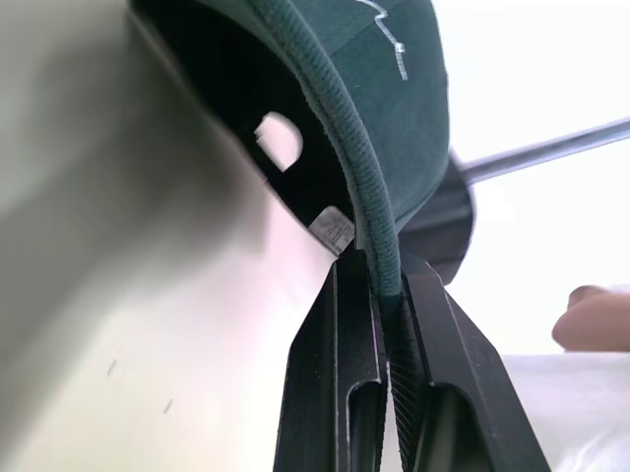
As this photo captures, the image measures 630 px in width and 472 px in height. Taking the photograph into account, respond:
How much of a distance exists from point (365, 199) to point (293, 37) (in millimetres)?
30

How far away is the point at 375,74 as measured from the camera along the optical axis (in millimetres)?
112

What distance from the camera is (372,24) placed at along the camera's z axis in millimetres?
110

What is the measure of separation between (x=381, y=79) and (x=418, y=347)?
8.2cm

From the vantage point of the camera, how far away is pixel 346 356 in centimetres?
6.2

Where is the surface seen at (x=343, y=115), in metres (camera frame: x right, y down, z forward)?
(0.006, -0.021, 0.068)

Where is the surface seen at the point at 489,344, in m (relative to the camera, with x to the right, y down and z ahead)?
(0.030, 0.019, 0.065)

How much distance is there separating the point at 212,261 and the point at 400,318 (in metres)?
0.116

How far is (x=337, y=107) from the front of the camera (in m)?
0.068

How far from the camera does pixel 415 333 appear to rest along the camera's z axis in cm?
6.5

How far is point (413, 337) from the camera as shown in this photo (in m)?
0.065

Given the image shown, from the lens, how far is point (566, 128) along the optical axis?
2.722 feet

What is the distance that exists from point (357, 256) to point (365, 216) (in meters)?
0.012

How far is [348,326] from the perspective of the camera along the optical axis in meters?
0.066

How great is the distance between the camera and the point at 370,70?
0.111 m

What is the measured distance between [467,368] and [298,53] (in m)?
0.058

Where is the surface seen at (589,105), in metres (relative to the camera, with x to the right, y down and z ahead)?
(0.584, -0.267, 0.803)

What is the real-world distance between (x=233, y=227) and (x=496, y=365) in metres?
0.147
